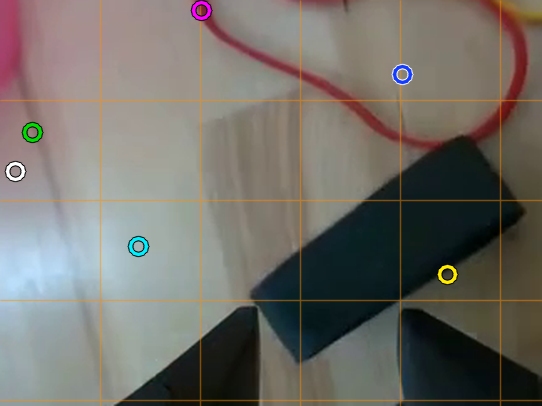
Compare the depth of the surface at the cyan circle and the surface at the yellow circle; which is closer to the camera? Comparing the surface at the cyan circle with the surface at the yellow circle, the nearer to the camera is the surface at the yellow circle.
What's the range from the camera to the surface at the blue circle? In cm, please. Relative to the camera, the surface at the blue circle sits at a depth of 11.7 centimetres.
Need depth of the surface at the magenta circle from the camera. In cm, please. Seen from the camera, the surface at the magenta circle lies at a depth of 14.0 centimetres.
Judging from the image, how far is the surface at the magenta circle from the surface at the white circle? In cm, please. From the surface at the magenta circle to the surface at the white circle it is 8.5 centimetres.
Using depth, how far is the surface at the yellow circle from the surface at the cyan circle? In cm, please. The real-world distance between the surface at the yellow circle and the surface at the cyan circle is approximately 8.6 centimetres.
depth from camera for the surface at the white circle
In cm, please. Along the camera's viewing axis, the surface at the white circle is 17.8 centimetres out.
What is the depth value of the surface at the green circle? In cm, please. The camera is separated from the surface at the green circle by 17.3 centimetres.
